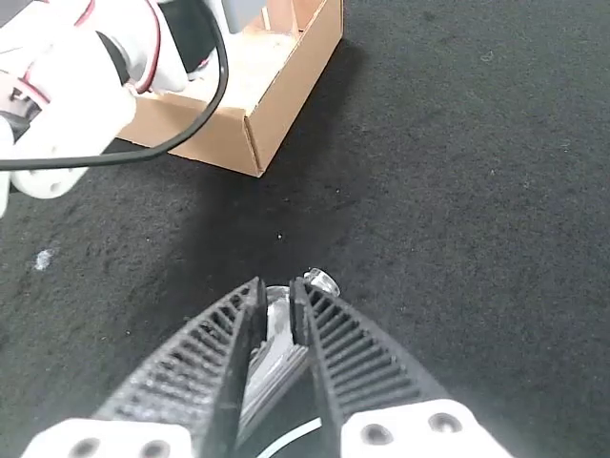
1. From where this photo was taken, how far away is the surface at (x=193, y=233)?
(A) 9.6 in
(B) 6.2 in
A
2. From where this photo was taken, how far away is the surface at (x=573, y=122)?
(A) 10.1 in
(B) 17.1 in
A
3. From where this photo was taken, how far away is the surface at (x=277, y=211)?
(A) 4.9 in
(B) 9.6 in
B
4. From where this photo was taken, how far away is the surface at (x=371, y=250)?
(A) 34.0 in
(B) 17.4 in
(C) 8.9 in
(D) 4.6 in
C
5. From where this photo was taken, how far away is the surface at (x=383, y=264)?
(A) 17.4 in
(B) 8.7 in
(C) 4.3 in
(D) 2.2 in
B
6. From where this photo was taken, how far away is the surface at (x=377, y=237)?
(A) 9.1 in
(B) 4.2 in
A
